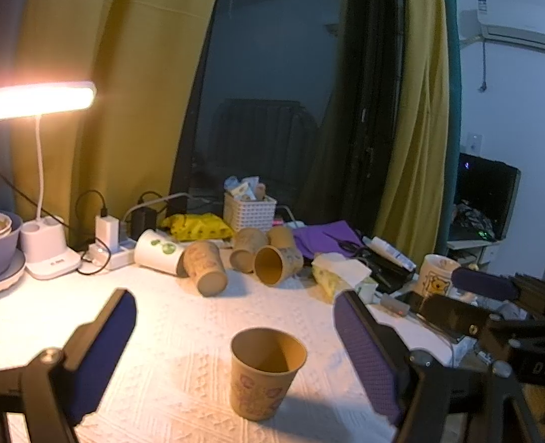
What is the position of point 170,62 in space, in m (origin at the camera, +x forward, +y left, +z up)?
(0.505, 0.186, 0.305)

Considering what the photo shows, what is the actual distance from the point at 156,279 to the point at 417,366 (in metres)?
0.493

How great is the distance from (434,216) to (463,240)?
262 millimetres

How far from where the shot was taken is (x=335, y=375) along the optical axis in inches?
13.87

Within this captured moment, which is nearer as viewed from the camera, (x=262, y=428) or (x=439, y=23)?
(x=262, y=428)

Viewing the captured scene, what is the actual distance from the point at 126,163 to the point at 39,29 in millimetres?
310

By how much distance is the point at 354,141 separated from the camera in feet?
4.022

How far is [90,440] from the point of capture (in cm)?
18.3

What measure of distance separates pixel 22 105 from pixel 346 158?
3.936ft

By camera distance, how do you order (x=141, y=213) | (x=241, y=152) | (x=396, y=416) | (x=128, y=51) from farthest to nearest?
(x=241, y=152) → (x=141, y=213) → (x=128, y=51) → (x=396, y=416)

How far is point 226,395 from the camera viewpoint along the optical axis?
29.4 centimetres

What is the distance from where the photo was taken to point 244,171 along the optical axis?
35.28 inches

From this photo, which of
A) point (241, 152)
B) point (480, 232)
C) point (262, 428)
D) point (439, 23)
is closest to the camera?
point (262, 428)

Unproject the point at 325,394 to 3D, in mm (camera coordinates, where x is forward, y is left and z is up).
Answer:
(319, -68, -203)

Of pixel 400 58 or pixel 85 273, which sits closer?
pixel 85 273

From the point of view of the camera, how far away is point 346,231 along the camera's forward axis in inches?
31.50

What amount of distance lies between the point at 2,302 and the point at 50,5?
461mm

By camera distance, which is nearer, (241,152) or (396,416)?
(396,416)

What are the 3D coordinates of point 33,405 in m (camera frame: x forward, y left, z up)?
(0.048, 0.057, -0.047)

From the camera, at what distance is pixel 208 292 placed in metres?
0.484

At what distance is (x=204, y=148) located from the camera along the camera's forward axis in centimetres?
74.6

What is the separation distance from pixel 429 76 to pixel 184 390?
1383 millimetres

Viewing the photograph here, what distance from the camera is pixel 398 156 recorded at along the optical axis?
115.3 cm
